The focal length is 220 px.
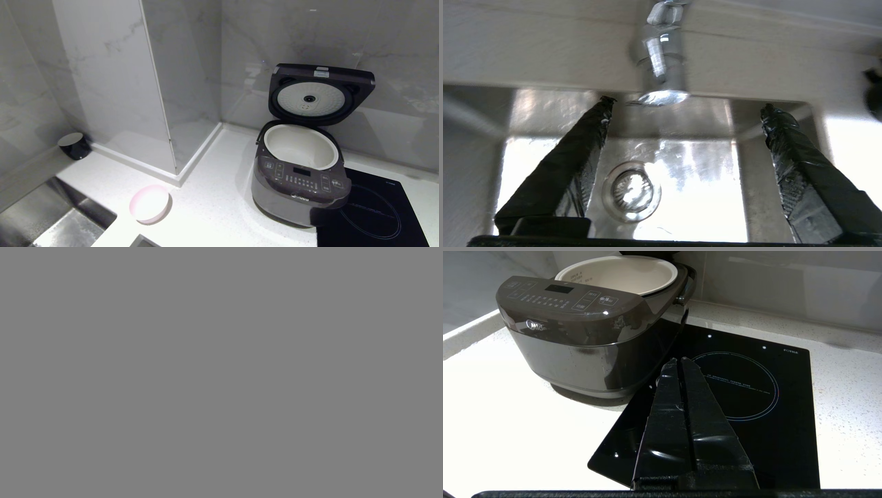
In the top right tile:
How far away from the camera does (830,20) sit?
0.29 m

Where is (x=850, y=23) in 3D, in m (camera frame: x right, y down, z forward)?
(0.247, -0.134, 0.298)

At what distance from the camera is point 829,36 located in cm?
31.2

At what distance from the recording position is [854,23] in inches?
11.75

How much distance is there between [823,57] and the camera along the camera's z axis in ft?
1.07

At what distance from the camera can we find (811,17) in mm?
291

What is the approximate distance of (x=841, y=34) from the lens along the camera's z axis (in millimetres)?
308

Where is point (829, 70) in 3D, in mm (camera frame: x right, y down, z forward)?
(241, -80, 328)

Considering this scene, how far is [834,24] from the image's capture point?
11.75 inches

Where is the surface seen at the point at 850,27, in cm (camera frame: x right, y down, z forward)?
(25.1, -13.1, 30.3)

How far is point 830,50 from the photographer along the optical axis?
328mm

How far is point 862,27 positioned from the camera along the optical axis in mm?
305
